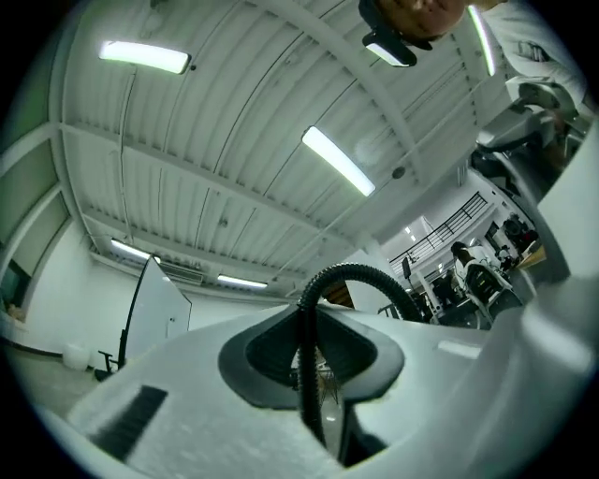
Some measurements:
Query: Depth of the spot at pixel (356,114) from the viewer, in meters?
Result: 1.329 meters
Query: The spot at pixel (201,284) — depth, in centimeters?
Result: 318.9 centimeters
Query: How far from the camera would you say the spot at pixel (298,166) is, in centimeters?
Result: 175.4 centimeters
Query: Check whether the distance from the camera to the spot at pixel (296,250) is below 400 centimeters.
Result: yep
